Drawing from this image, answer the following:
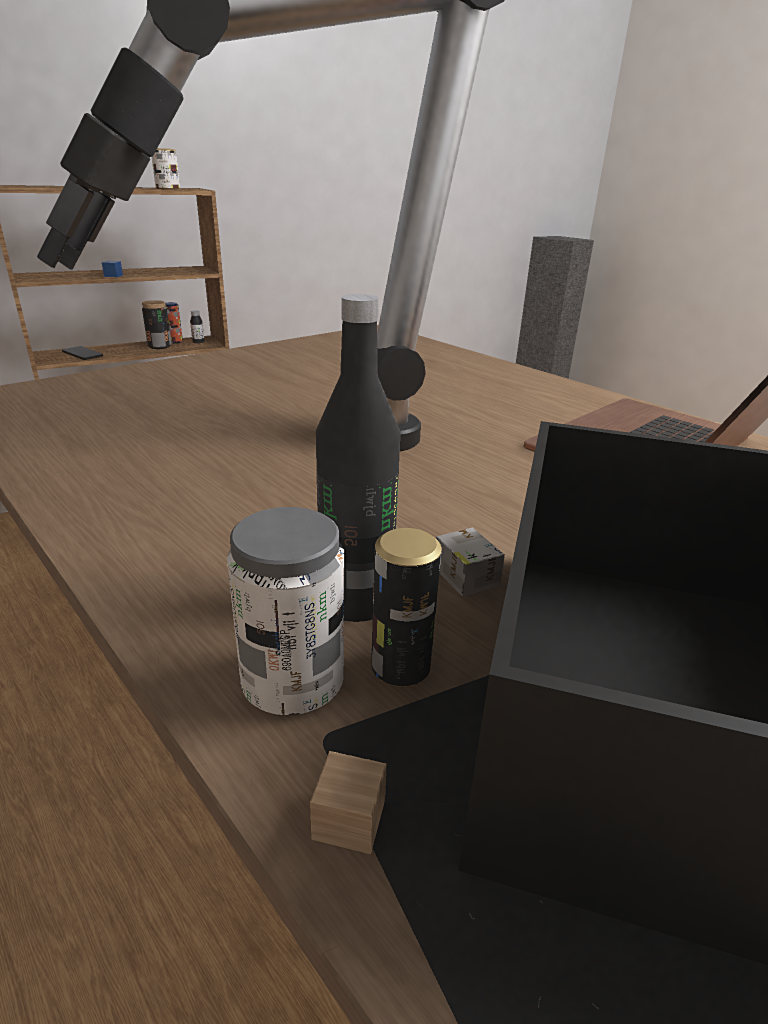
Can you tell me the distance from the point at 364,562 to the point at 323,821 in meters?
0.23

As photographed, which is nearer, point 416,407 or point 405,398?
point 405,398

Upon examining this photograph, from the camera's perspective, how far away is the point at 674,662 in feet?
1.86

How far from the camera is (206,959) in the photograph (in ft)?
3.82

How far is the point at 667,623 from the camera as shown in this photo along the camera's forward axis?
0.61 metres

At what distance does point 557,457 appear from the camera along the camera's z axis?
634 millimetres

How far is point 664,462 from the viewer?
0.60m

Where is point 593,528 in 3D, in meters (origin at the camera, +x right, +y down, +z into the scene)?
(0.225, 0.018, 0.659)

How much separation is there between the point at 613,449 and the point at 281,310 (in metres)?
2.44

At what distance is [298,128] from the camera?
2.50m

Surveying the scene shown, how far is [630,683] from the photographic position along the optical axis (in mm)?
540

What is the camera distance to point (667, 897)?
350 mm

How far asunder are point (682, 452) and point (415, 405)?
63.2 centimetres

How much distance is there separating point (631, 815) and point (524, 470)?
0.65 metres

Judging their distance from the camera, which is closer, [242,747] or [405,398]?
[242,747]

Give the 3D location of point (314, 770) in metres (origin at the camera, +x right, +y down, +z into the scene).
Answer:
(-0.052, 0.192, 0.457)

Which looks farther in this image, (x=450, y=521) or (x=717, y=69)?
(x=717, y=69)

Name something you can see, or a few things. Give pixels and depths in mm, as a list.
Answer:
- box [470,561]: 632 mm
- jar [288,608]: 442 mm
